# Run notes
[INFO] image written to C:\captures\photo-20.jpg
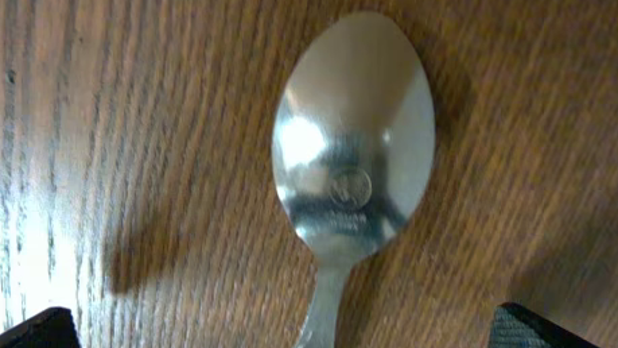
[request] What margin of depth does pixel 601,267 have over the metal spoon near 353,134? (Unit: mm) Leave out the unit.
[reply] 21
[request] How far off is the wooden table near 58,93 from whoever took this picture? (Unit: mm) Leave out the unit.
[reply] 84
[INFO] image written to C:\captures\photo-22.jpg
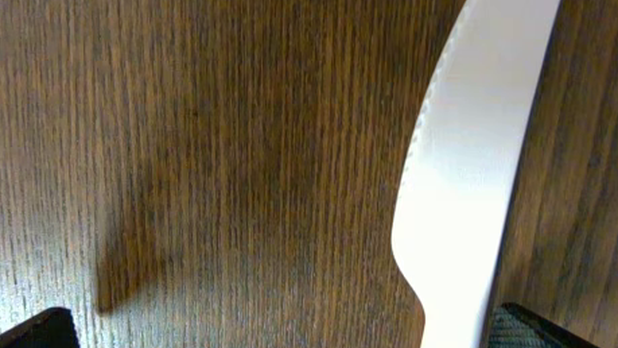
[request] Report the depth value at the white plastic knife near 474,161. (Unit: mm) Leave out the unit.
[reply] 94
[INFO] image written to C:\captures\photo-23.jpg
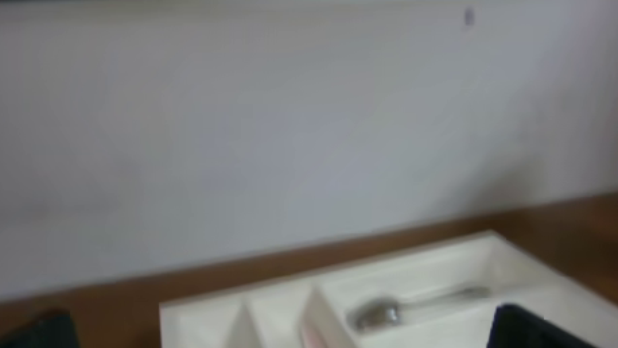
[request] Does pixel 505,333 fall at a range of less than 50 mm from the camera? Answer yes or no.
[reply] no
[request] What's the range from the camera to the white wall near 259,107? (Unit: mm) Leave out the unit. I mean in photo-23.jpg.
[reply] 621
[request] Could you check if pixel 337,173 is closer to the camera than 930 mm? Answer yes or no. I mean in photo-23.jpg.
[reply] yes
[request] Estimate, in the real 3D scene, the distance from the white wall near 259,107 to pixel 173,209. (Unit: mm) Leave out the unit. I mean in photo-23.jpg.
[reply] 193
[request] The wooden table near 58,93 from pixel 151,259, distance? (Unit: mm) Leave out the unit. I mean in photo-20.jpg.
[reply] 41
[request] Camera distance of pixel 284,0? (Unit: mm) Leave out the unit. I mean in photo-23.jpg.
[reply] 593
